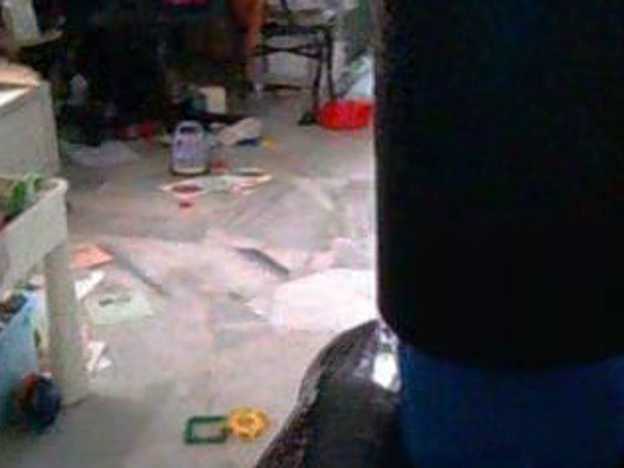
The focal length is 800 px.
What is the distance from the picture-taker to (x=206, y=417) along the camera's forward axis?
4.627 feet

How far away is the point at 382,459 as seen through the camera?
0.213ft

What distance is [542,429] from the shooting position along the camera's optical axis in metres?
0.061

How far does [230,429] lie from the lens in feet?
4.529

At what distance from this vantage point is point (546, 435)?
0.199ft

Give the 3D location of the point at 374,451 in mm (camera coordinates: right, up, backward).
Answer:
(5, -18, -66)

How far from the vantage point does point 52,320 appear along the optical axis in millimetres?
1394

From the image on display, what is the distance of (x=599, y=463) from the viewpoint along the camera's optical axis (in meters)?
0.064

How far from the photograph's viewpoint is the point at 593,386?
6.0 centimetres

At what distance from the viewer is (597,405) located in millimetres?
61
